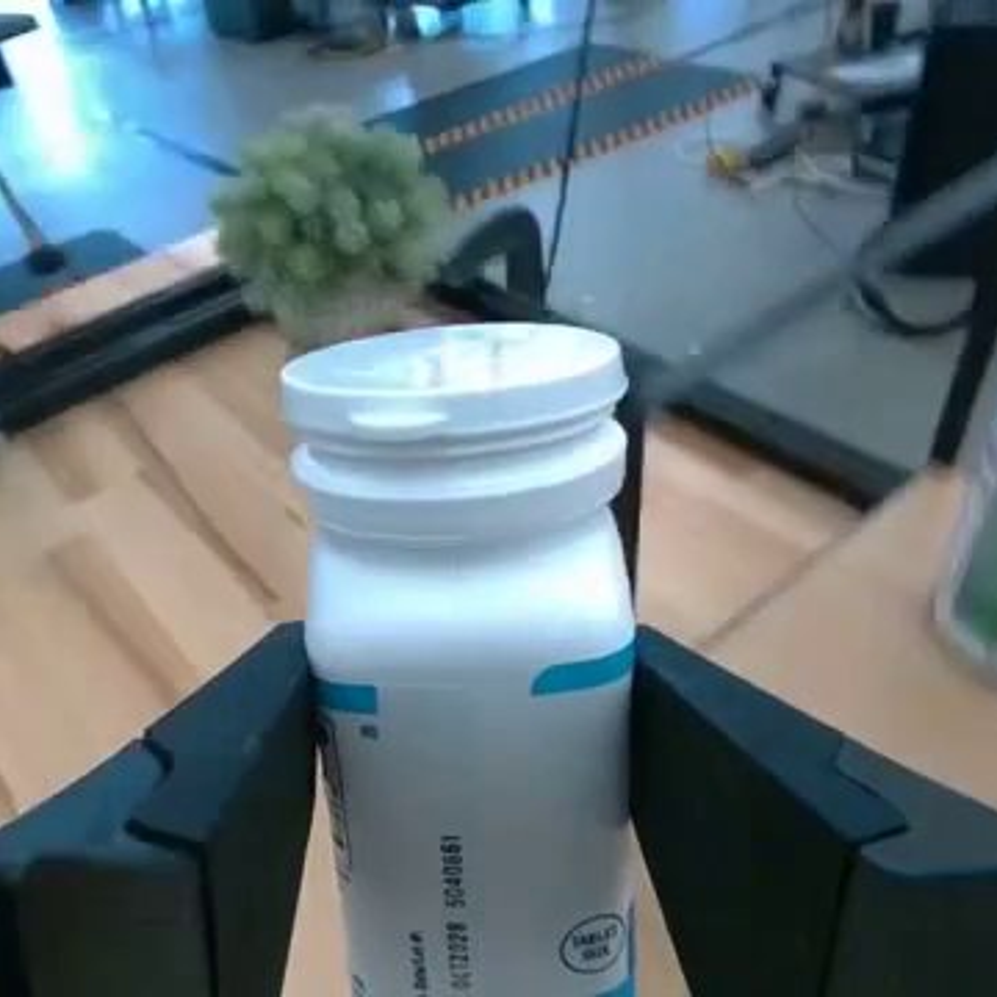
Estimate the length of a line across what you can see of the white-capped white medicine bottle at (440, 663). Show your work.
True span ≈ 3.3 cm
Opposite edges: (315, 668), (633, 657)
Span in the image = √((633 − 315)² + (668 − 657)²) = 318 px
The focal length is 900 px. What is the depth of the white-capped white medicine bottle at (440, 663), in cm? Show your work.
Distance from the camera = focal length × true span / span in the image = 900 × 3.3 / 318 = 9.3 cm
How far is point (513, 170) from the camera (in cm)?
285.2
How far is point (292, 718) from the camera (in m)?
0.084
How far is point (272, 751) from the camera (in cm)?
7.7
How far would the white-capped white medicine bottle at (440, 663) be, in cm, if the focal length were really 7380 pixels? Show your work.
Distance from the camera = focal length × true span / span in the image = 7380 × 3.3 / 318 = 76.6 cm
